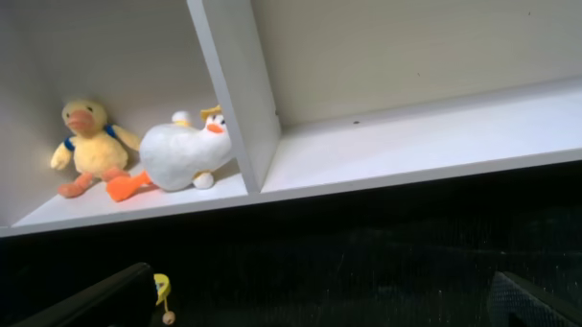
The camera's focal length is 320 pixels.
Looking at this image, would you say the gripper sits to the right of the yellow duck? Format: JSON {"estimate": true}
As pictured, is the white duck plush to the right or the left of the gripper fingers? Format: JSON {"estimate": "left"}
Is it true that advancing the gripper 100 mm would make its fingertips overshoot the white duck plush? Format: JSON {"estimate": false}
